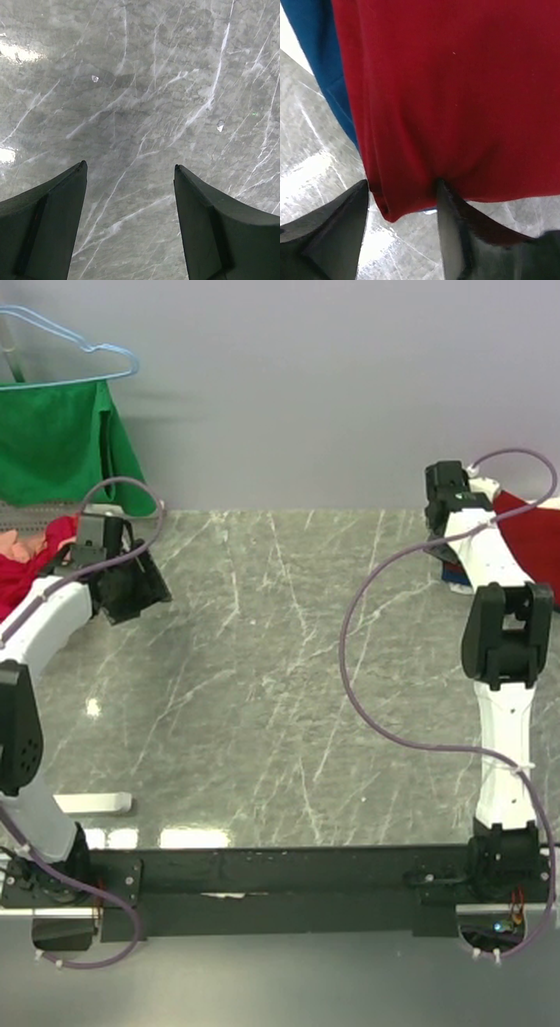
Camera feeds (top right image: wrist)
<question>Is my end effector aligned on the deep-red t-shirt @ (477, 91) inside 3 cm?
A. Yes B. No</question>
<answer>B</answer>
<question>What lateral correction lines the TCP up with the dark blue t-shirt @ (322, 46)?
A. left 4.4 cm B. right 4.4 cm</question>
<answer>A</answer>
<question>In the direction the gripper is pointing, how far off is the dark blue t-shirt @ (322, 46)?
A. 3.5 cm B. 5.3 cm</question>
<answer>B</answer>
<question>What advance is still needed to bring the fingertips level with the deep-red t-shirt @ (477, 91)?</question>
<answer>2.0 cm</answer>
